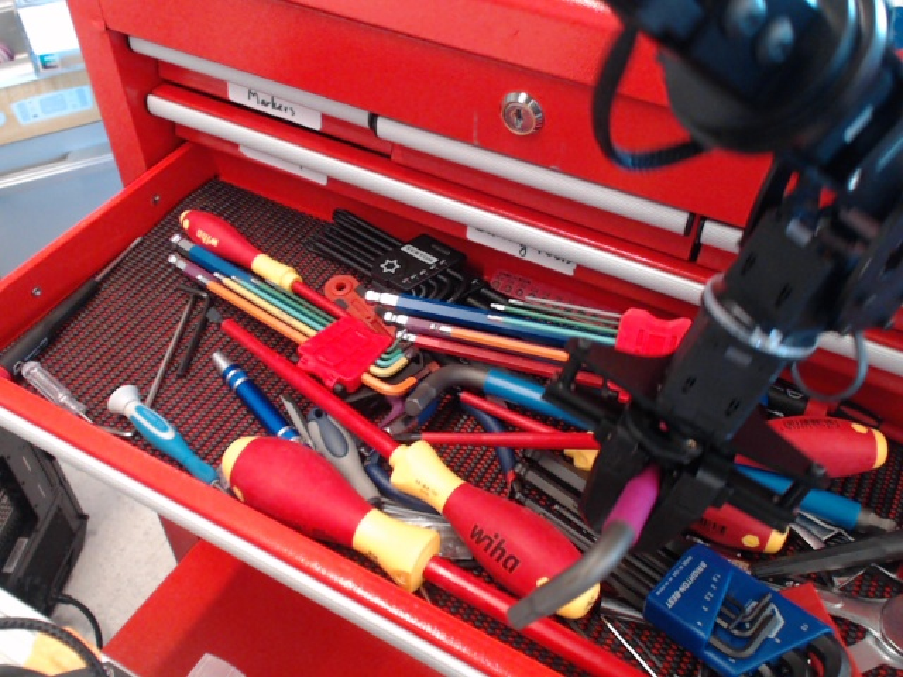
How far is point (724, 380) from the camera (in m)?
0.29
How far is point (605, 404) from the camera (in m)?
0.32
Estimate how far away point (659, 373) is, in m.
0.32
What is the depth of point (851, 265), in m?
0.26
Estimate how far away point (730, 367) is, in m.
0.28
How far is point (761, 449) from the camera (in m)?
0.30
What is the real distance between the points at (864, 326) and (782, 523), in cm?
8.2
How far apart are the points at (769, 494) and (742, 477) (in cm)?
1.1
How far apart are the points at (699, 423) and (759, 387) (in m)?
0.03
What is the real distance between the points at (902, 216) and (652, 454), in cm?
12.5
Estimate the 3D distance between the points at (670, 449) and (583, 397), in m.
0.04
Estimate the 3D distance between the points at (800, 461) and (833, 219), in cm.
8.8
